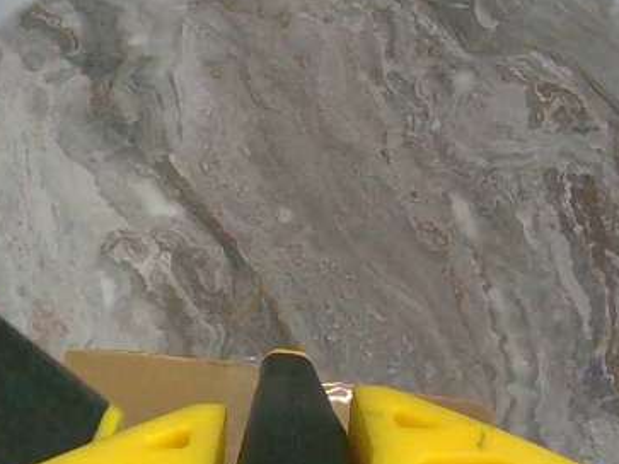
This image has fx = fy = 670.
### The point at <58, 273> is how far from the camera?
(1) 39 cm
(2) 14 cm
(3) 23 cm
(4) 66 cm
1

### Please compare the point at <381, 294> and the point at <343, 96> and say which is nearer to the camera.
(1) the point at <381, 294>
(2) the point at <343, 96>
1

### Say the depth of the point at <9, 273>.
(1) 39 cm
(2) 61 cm
(3) 25 cm
(4) 95 cm
1

### Which has more distance from the camera: the point at <360, 463> or the point at <538, 422>?
(1) the point at <538, 422>
(2) the point at <360, 463>
1

### Tell me the distance between the camera and the point at <302, 106>.
(1) 14 cm
(2) 25 cm
(3) 46 cm
3

### Give an estimate of the distance between the point at <381, 294> and the point at <538, 422>.
(1) 11 cm
(2) 22 cm
1

### What distance separates the point at <58, 273> from the point at <302, 106>?
(1) 12 cm
(2) 19 cm
2

